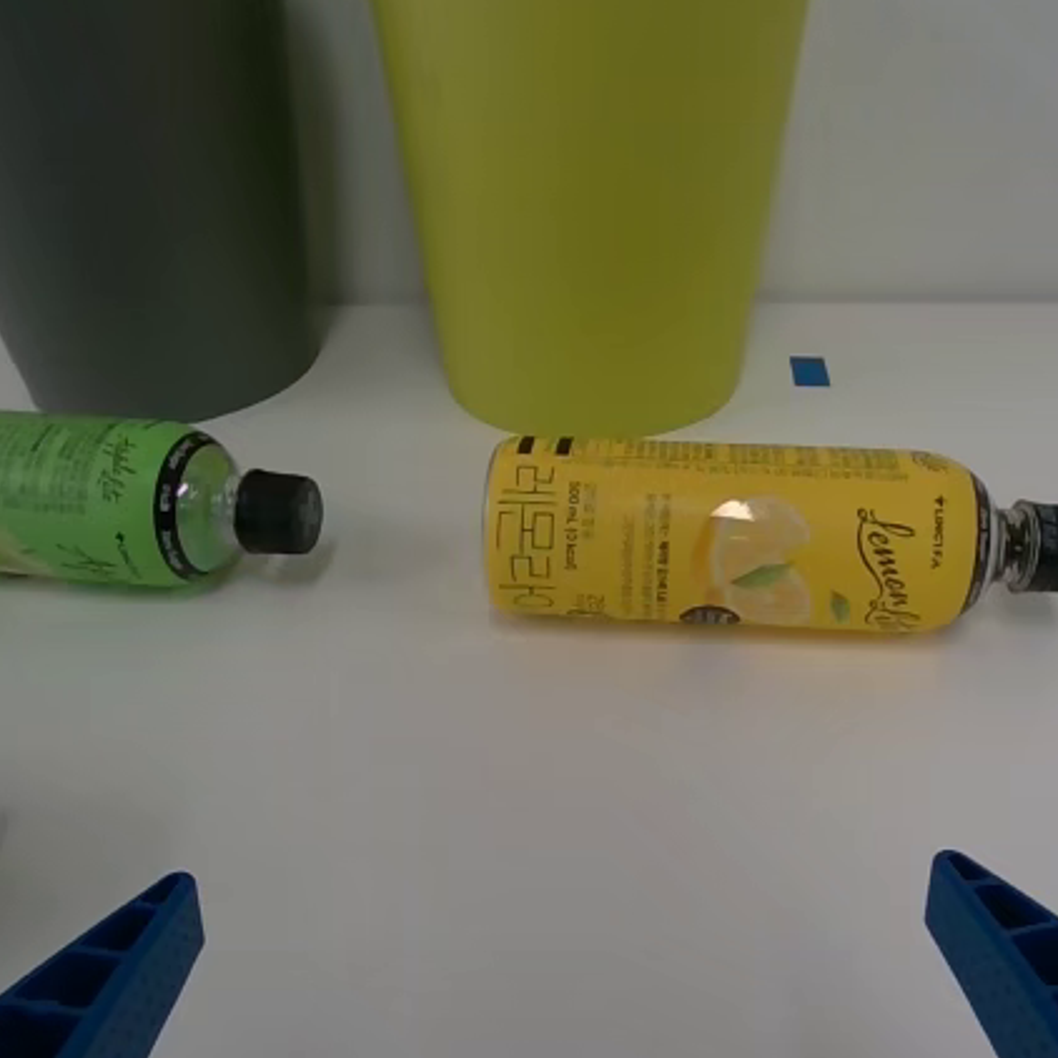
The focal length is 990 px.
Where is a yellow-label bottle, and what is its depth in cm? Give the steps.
Position in the image: (733, 535)
Opposite edges: (786, 625), (795, 447)
Size in the image = √((795 − 786)² + (625 − 447)²) = 178 px
Real size ≈ 6.1 cm
Depth = focal length × real size / size in the image = 990 × 6.1 / 178 = 33.9 cm
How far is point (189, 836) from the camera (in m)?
0.29
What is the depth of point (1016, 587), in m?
0.34
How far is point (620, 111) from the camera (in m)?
0.38
